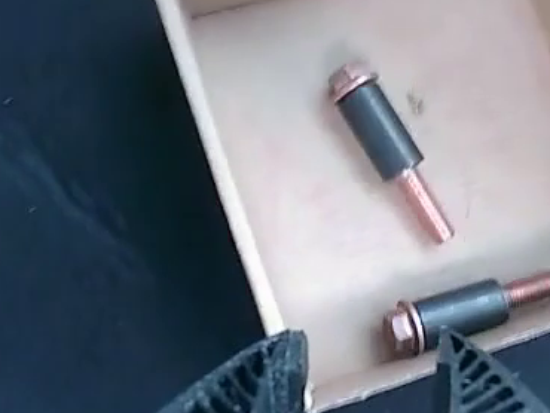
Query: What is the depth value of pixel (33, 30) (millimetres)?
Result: approx. 277mm
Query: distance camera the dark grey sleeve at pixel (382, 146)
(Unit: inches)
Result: approx. 10.0in
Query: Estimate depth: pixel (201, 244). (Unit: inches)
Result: approx. 10.4in
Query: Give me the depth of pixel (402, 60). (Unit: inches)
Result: approx. 10.8in
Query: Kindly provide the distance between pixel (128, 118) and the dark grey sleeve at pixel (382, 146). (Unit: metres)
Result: approx. 0.100m
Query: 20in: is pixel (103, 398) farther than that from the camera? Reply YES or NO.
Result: NO
